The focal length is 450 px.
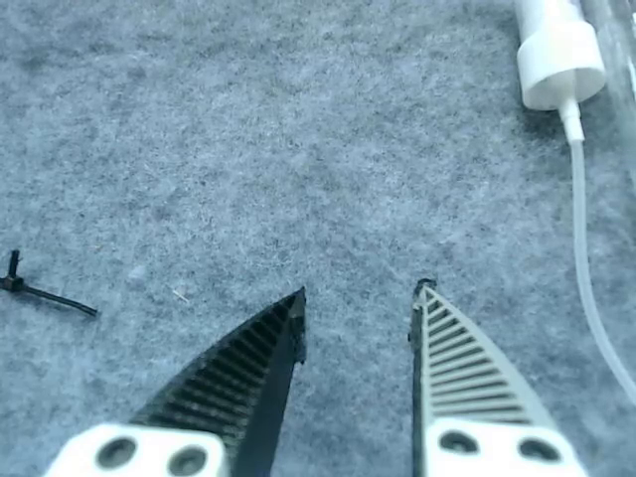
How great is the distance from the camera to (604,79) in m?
0.133

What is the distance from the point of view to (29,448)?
0.436ft

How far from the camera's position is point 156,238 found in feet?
0.473

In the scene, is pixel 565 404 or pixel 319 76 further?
pixel 319 76

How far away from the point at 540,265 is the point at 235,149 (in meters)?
0.101

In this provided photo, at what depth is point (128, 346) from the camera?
0.137 meters

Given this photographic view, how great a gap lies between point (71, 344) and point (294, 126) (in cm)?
9.8

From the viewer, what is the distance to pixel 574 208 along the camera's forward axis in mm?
134

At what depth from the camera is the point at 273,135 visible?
0.489 feet

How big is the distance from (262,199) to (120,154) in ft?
0.172

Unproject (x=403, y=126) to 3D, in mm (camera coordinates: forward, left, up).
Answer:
(146, -27, 36)

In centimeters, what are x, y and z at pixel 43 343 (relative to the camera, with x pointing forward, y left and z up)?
(14.0, 8.6, -3.3)

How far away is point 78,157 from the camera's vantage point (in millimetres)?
154

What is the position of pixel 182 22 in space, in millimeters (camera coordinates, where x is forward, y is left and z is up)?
(164, 50, 78)

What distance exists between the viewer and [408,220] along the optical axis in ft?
0.453

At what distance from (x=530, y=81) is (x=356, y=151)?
5.6 cm

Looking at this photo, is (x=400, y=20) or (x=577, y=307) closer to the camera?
(x=577, y=307)

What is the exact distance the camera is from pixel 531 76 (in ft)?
0.446

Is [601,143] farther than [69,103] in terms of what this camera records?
No

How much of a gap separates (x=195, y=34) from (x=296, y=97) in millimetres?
46
